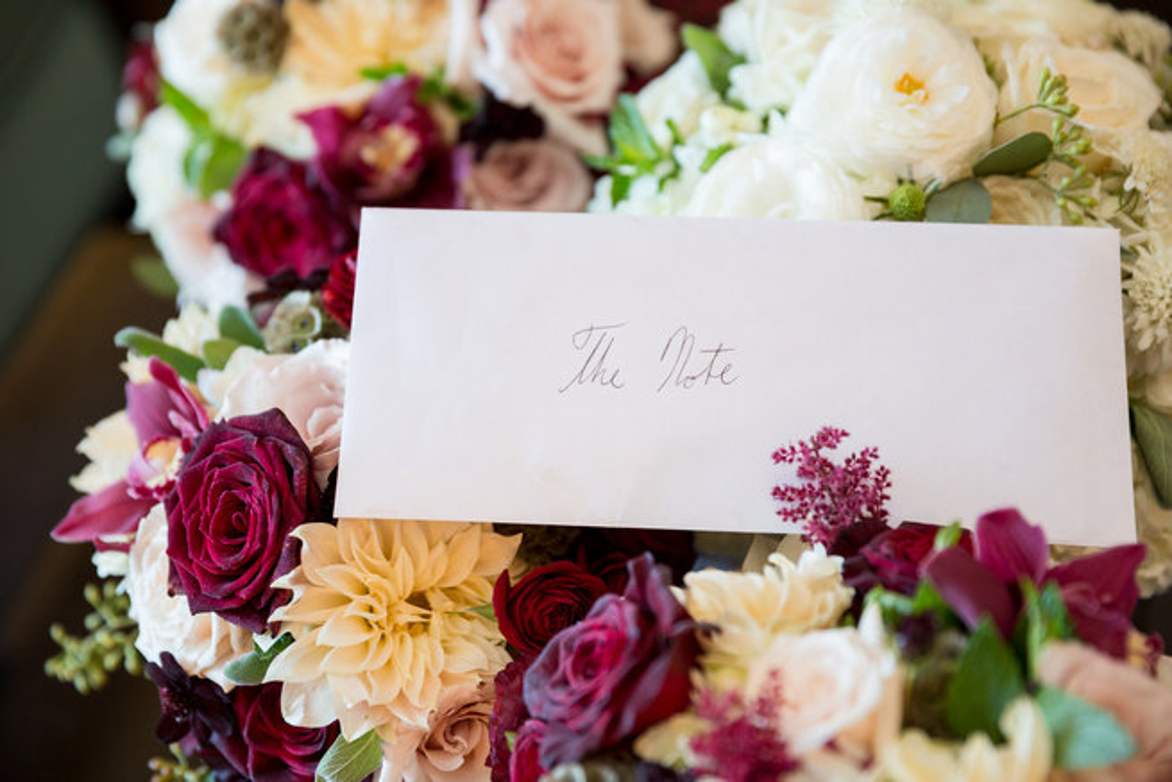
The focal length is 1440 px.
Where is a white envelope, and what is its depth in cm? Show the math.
Position in the image: (732, 371)
Edges: (351, 365), (1124, 371)
Size in the image = √((1124 - 351)² + (371 - 365)²) = 773 px
Physical size ≈ 24.7 cm
Depth = focal length · physical size / size in the image = 1440 · 24.7 / 773 = 46.0 cm
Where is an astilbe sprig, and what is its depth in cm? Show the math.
Position in the image: (831, 485)
Edges: (773, 487), (890, 496)
Size in the image = √((890 - 773)² + (496 - 487)²) = 117 px
Physical size ≈ 3.6 cm
Depth = focal length · physical size / size in the image = 1440 · 3.6 / 117 = 44.3 cm
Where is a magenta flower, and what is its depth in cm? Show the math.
Position in the image: (1029, 561)
Edges: (927, 559), (1137, 600)
Size in the image = √((1137 - 927)² + (600 - 559)²) = 214 px
Physical size ≈ 5.8 cm
Depth = focal length · physical size / size in the image = 1440 · 5.8 / 214 = 39.0 cm
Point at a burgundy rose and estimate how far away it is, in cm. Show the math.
Position in the image: (240, 516)
Edges: (217, 612), (265, 412)
Size in the image = √((265 - 217)² + (612 - 412)²) = 206 px
Physical size ≈ 6.5 cm
Depth = focal length · physical size / size in the image = 1440 · 6.5 / 206 = 45.4 cm
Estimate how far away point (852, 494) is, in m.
0.437
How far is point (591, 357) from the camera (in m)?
0.462
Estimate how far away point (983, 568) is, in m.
0.390
